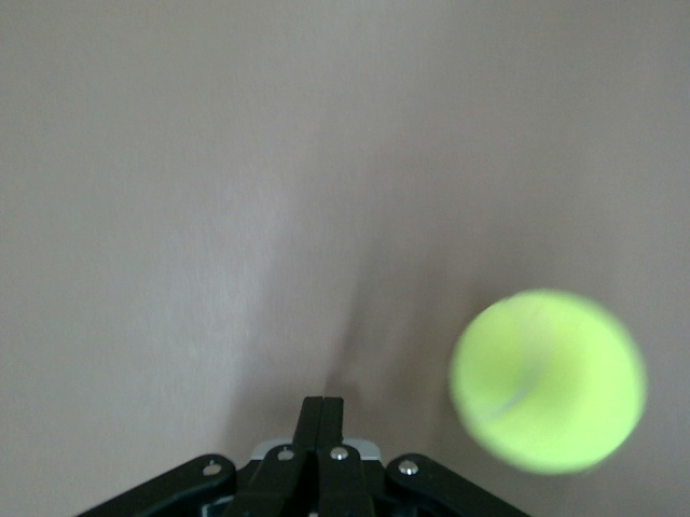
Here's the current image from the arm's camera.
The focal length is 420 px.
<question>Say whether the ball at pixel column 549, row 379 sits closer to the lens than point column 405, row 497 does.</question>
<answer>No</answer>
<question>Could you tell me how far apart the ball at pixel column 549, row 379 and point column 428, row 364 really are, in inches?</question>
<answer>I get 1.8 inches.</answer>
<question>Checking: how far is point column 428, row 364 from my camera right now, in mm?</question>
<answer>About 174 millimeters.</answer>
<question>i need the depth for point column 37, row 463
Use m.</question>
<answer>Estimated at 0.160 meters.</answer>
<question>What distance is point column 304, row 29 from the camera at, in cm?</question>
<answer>It's about 18.5 centimeters away.</answer>
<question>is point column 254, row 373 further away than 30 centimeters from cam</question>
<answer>No</answer>
